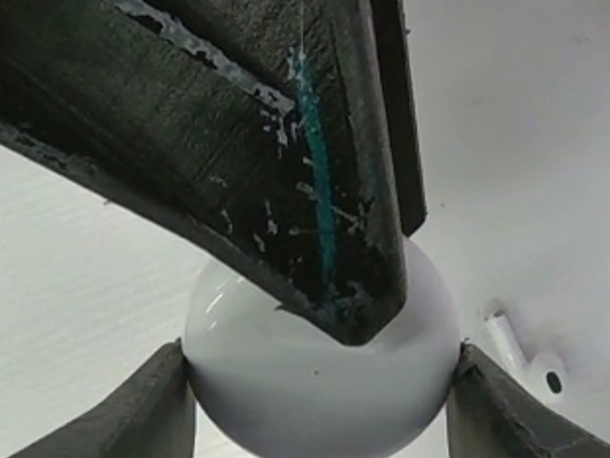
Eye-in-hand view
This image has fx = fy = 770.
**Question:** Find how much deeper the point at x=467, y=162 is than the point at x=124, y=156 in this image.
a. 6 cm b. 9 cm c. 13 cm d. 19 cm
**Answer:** c

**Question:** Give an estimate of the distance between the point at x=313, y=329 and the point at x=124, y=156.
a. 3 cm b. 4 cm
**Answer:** b

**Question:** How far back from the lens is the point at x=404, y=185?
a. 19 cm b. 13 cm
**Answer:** b

